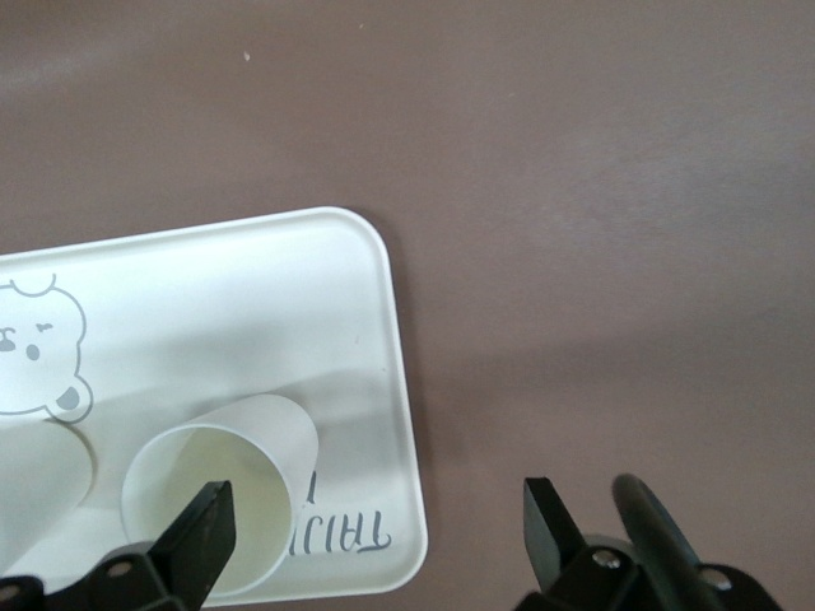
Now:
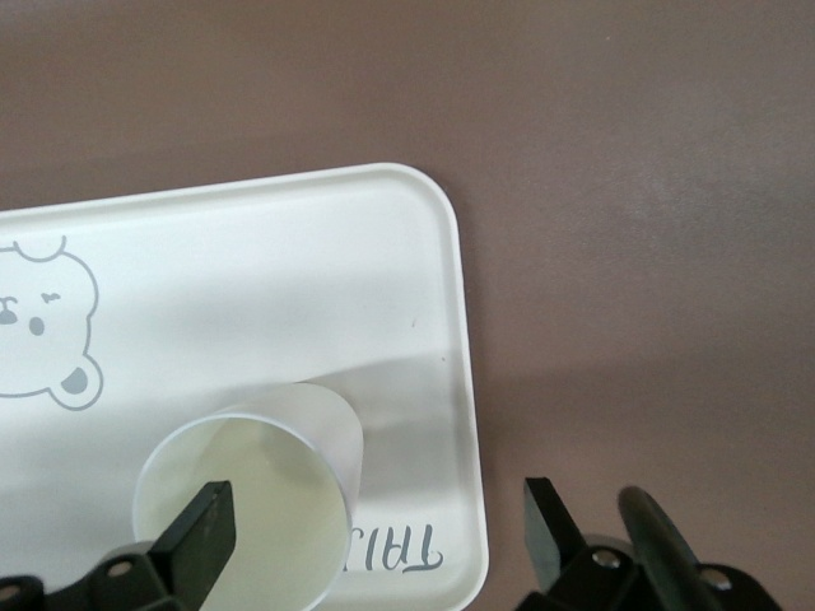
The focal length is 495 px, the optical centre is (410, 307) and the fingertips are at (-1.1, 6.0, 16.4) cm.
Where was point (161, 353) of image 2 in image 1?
[141, 372]
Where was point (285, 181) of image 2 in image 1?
[241, 224]
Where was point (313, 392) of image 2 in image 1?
[271, 402]
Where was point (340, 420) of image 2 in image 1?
[293, 425]
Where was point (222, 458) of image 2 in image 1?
[192, 462]
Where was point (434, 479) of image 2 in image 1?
[380, 470]
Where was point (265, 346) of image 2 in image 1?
[229, 364]
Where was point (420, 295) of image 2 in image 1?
[361, 317]
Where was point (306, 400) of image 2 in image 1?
[264, 409]
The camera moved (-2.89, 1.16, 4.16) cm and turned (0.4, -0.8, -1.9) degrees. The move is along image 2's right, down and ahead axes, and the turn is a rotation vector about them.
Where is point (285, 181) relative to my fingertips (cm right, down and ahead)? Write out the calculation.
In image 1: (241, 224)
Lens distortion: small
Without the rotation = (241, 224) rotated by (-0.4, 0.8, 1.9) degrees = (252, 223)
Parallax in y = 223 - 181 = 42 px
Pixels from centre = 223 - 307 = -84 px
Depth = (focal length * move down - pixels from centre * move ahead) / parallax = (495 * 1.16 - (-84) * 4.16) / 42 = (574.2 - (-349.44)) / 42 = 923.64 / 42 = 22.0 cm
Right of the camera = (x - centre x) * depth / focal length = (285 - 410) * 22.0 / 495 = -5.6 cm
Down from the camera = (y - centre y) * depth / focal length = (181 - 307) * 22.0 / 495 = -5.6 cm
From the fingertips = (right, down, depth) - fingertips = (-5.6, -5.6, 22.0) - (-1.1, 6.0, 16.4) = (-4.5, -11.6, 5.6) cm
Is that point where the fingertips would close? no
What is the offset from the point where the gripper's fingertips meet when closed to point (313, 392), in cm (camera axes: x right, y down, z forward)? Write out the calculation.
In image 1: (271, 402)
Lens distortion: small
Without the rotation = (271, 402) rotated by (-0.4, 0.8, 1.9) degrees = (275, 401)
Parallax in x = 275 - 313 = -38 px
Pixels from centre = 275 - 410 = -135 px
Depth = (focal length * move right - pixels from centre * move ahead) / parallax = (495 * (-2.89) - (-135) * 4.16) / (-38) = (-1430.55 - (-561.6)) / (-38) = -868.95 / (-38) = 22.9 cm
Right of the camera = (x - centre x) * depth / focal length = (313 - 410) * 22.9 / 495 = -4.5 cm
Down from the camera = (y - centre y) * depth / focal length = (392 - 307) * 22.9 / 495 = 3.9 cm
From the fingertips = (right, down, depth) - fingertips = (-4.5, 3.9, 22.9) - (-1.1, 6.0, 16.4) = (-3.4, -2.1, 6.5) cm
Is that point where the fingertips would close? no
